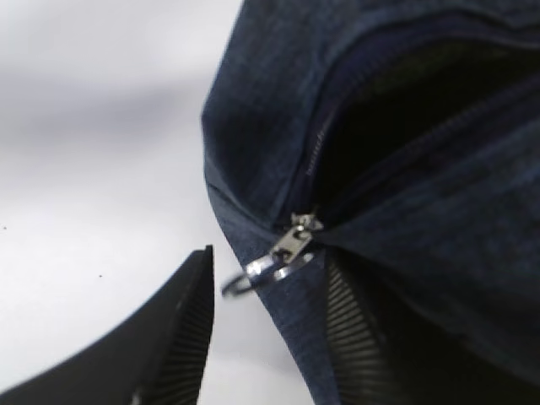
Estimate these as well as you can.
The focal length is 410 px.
Give the range difference of the spot at [96, 143] relative to the spot at [494, 369]. (in centimetres) Round it. around 17 centimetres
Which one is deeper in the image, the spot at [110, 100] or the spot at [71, 265]? the spot at [110, 100]
Distance of the spot at [143, 297] relative to the spot at [96, 143]? (in centimetres) Round it. around 9 centimetres
how far away is the spot at [126, 44] from the camera in this shot
(in centimetres) Round it. around 26 centimetres
How far from the camera would you say the spot at [143, 297] is? (in centimetres) Round it. around 20 centimetres
